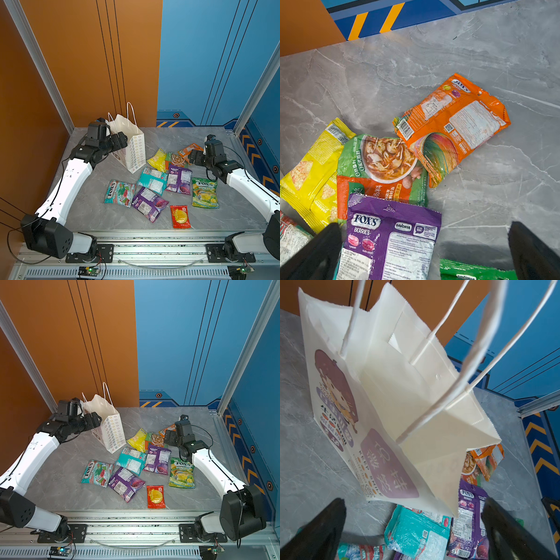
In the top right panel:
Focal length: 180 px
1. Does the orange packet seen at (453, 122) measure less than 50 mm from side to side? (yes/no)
No.
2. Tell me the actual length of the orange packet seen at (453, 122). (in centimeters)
15.6 cm.
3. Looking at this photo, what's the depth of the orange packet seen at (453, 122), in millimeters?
270 mm.
